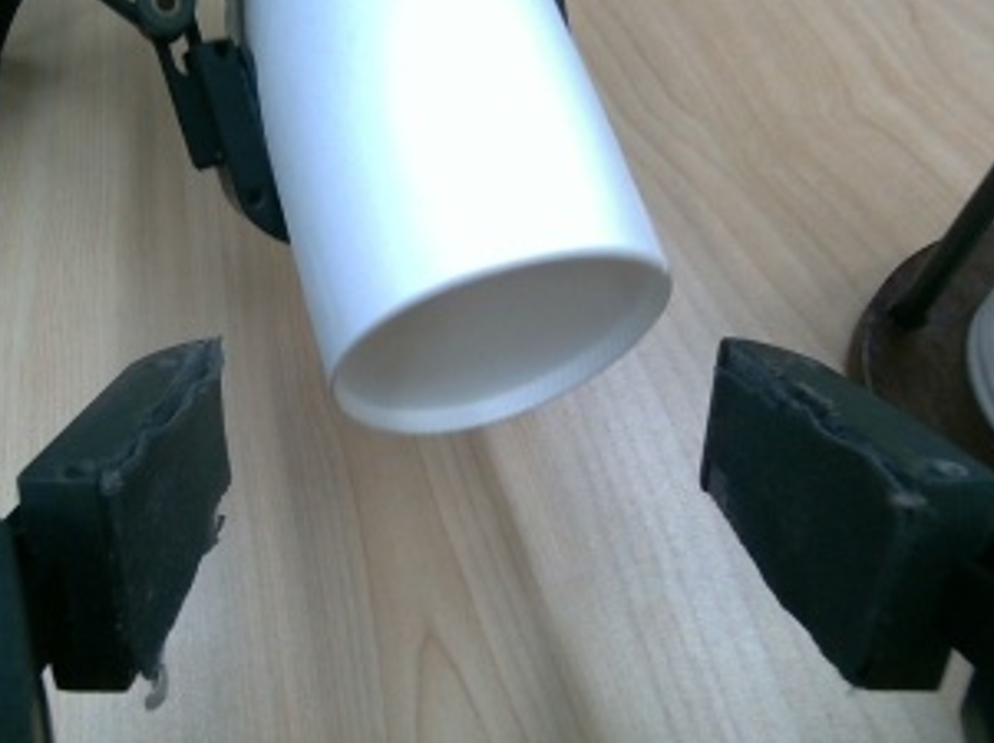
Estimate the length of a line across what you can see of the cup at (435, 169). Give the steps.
Physical span ~ 5.3 cm
Edges: (285, 209), (608, 125)
Apparent span = sqrt((608 - 285)**2 + (209 - 125)**2) = 334 px
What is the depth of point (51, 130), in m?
0.286
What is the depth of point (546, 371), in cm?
12.9
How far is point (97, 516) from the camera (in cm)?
6.5
